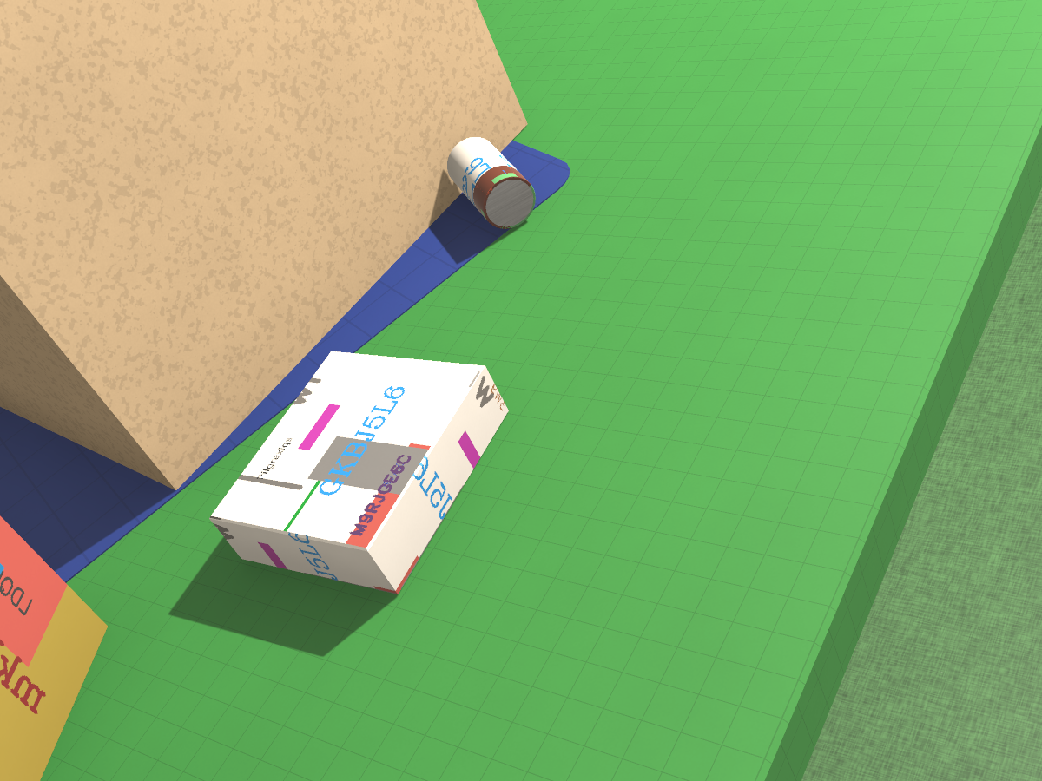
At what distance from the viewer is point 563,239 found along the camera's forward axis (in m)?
0.571

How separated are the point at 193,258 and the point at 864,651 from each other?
878mm

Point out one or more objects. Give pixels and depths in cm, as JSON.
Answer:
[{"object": "box", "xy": [362, 468], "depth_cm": 46.7}]

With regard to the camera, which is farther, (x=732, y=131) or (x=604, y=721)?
(x=732, y=131)

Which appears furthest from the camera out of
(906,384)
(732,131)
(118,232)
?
(732,131)

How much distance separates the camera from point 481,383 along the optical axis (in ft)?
1.587

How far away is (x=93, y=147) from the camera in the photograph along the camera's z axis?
1.570 feet

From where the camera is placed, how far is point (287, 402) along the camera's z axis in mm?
557

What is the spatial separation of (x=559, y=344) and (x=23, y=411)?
0.904 ft

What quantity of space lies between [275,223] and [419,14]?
0.122 meters

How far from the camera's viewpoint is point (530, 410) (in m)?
0.497

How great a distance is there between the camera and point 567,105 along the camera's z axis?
2.144 feet

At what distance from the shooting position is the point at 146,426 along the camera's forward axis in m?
0.523

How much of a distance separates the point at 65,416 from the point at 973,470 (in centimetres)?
100.1

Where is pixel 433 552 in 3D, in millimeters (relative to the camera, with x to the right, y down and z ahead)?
(-32, 59, 462)

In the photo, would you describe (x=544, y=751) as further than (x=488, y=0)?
No

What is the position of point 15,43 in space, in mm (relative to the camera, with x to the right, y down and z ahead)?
(-179, -122, 448)

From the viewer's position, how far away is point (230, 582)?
489mm
